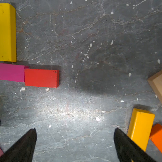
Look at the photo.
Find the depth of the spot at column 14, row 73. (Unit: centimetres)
15.9 centimeters.
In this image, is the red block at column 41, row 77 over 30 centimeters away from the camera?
No.
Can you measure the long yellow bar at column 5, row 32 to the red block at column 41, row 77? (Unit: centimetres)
9.5 centimeters.
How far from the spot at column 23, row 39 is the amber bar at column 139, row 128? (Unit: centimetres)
25.8 centimeters.
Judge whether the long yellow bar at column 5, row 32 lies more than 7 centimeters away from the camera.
Yes.
